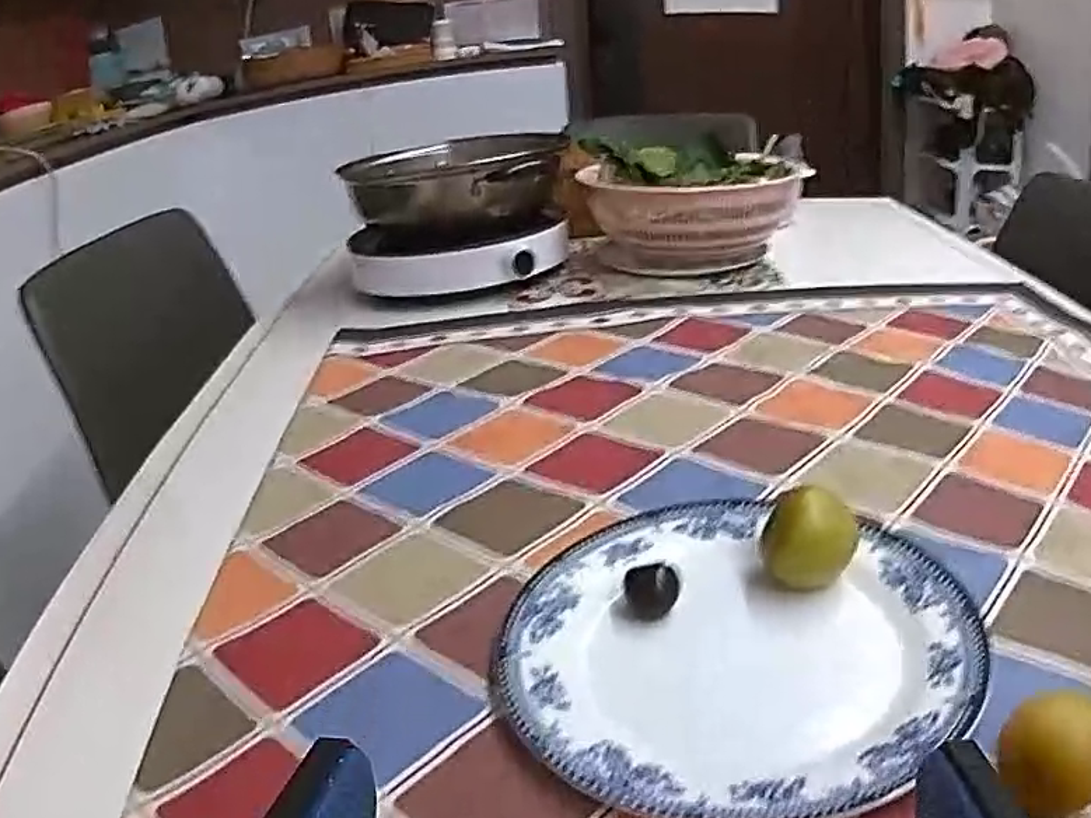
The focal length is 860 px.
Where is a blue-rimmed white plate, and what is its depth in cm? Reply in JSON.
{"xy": [740, 794], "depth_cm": 30.7}
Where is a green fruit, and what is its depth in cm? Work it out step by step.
Location: (810, 538)
Edges: (786, 592), (829, 490)
Size in the image = √((829 − 786)² + (592 − 490)²) = 111 px
Real size ≈ 5.3 cm
Depth = focal length × real size ÷ size in the image = 860 × 5.3 ÷ 111 = 41.1 cm
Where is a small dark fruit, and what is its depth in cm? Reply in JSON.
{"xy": [651, 587], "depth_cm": 40.2}
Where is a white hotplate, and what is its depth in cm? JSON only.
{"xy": [460, 233], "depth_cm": 85.1}
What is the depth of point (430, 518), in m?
0.505
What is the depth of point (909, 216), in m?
1.169
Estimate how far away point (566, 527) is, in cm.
48.7
